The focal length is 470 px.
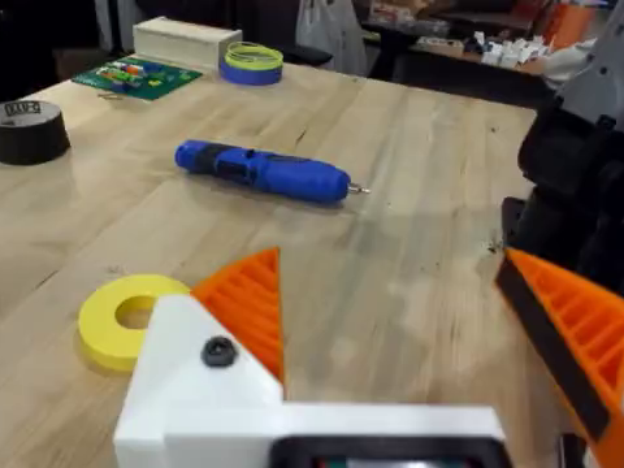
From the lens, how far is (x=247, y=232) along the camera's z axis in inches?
19.08

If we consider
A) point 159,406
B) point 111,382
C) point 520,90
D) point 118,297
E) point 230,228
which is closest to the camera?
point 159,406

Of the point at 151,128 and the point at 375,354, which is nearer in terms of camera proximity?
the point at 375,354

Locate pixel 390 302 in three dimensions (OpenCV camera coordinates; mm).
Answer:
(69, 60, 424)

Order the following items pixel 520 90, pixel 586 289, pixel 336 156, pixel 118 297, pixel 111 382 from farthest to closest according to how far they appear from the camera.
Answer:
pixel 520 90, pixel 336 156, pixel 118 297, pixel 111 382, pixel 586 289

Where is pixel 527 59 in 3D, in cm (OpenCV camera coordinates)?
(69.1, -56.3, 158.4)

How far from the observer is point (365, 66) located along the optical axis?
1.695 metres

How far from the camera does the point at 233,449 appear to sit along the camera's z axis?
0.103 metres

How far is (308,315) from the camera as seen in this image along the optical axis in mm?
397

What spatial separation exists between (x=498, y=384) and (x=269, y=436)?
1.028 ft

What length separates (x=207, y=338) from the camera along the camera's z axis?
0.440ft

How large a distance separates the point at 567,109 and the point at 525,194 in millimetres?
253

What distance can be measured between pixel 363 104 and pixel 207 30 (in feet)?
1.206

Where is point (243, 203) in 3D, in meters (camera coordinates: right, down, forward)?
(-0.077, -0.034, 0.528)

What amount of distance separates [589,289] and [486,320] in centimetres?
22.9

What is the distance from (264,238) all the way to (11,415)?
263 mm

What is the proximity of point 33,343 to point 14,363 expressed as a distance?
19 mm

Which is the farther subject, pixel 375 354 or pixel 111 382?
pixel 375 354

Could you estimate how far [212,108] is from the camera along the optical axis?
744 mm

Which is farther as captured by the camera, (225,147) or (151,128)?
(151,128)

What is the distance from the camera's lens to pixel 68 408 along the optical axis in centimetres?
30.0

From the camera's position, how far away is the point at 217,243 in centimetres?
46.2

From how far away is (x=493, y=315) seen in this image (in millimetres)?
428
